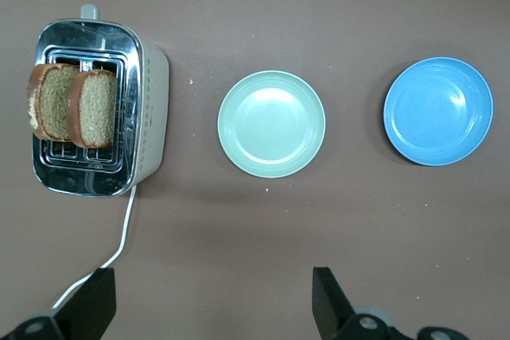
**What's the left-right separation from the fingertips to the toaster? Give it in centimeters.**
12.5 centimeters left.

